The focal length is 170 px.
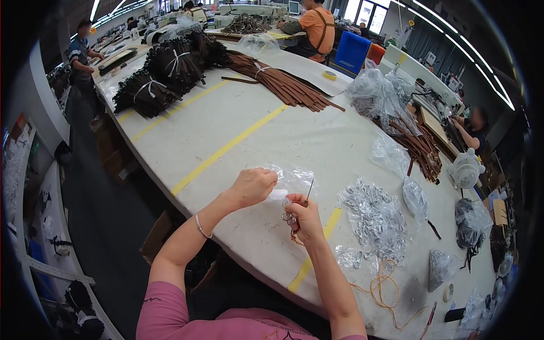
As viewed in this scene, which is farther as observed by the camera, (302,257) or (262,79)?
(262,79)

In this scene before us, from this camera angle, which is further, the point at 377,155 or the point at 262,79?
the point at 262,79

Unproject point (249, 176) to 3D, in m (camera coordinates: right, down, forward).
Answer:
(-0.039, 0.007, 0.336)

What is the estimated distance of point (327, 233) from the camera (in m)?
0.427

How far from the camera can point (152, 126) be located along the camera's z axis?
1.807 feet

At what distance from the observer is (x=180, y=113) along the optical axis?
602 mm

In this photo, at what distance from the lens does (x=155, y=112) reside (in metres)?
0.559

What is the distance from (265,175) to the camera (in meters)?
0.336

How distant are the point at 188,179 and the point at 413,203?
72.3 cm

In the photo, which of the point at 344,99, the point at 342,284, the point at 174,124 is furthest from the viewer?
the point at 344,99

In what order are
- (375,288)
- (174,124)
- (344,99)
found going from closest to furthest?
(375,288) < (174,124) < (344,99)

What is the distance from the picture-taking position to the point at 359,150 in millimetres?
598

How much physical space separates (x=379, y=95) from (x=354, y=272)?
0.746 m

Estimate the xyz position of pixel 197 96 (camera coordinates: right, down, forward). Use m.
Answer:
(-0.319, -0.338, 0.677)

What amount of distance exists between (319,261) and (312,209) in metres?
0.107

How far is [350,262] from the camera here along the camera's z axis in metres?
0.376

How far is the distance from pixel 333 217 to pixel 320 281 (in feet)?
0.663

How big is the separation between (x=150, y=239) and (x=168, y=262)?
1.432 feet

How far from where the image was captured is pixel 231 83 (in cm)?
75.9

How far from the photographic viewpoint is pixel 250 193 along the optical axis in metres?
0.323

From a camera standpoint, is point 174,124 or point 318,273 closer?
point 318,273

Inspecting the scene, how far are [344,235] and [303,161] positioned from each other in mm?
254

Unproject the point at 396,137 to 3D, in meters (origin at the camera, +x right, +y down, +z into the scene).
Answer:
(0.625, -0.173, 0.671)
